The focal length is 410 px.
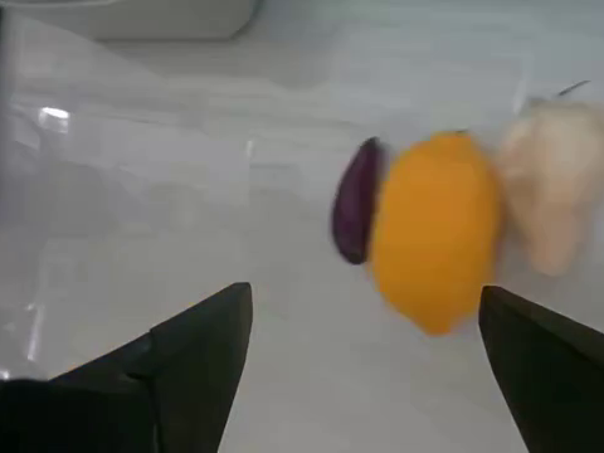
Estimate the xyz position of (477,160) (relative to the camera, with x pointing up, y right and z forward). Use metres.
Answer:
(0.025, 0.066, 0.149)

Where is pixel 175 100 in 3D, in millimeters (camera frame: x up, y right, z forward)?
(83, -83, 276)

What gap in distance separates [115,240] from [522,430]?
0.29 m

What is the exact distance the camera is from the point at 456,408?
0.18 metres

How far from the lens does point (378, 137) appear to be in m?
0.20

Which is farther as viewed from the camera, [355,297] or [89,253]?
[89,253]

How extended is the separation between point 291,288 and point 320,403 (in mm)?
62

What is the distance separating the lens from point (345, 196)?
0.644ft

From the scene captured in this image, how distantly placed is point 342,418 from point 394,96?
0.540 ft

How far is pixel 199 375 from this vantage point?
0.07 metres

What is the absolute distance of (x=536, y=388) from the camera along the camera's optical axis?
0.08 metres

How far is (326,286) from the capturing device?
0.21 meters

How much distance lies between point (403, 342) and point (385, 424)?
42mm

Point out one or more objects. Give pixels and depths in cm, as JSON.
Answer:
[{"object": "orange fruit", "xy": [433, 229], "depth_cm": 14.5}, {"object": "beige bulb", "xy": [556, 179], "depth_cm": 13.2}, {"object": "small purple vegetable", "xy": [355, 218], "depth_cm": 19.2}]

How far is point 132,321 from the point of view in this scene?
11.46 inches

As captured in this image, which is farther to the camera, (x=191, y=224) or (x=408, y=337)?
(x=191, y=224)

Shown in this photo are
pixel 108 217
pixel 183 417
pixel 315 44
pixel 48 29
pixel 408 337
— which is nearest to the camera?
pixel 183 417

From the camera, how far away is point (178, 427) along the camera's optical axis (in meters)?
0.07
